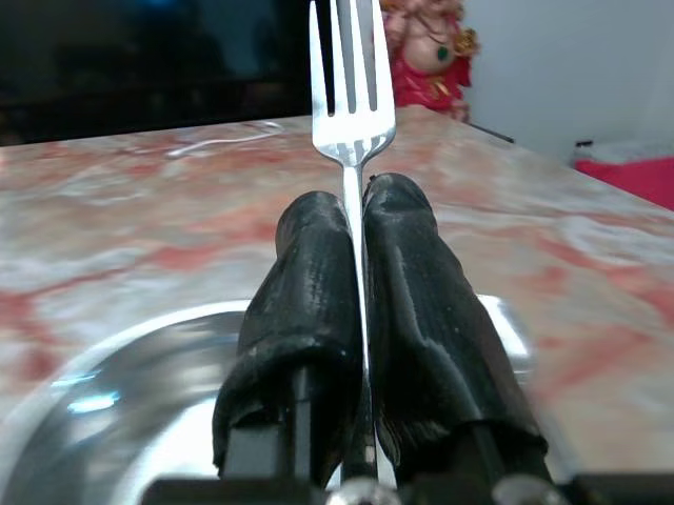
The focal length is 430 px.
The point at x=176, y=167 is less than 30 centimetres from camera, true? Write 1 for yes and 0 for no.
0

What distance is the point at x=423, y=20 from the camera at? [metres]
The camera is 1.129 metres from the point at x=423, y=20.

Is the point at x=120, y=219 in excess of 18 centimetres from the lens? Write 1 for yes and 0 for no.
1

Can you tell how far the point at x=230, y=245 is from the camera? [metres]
I'd estimate 0.365 metres.

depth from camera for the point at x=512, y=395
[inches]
It's 2.7 inches away.

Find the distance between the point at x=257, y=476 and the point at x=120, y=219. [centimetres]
I'd say 42.5 centimetres.

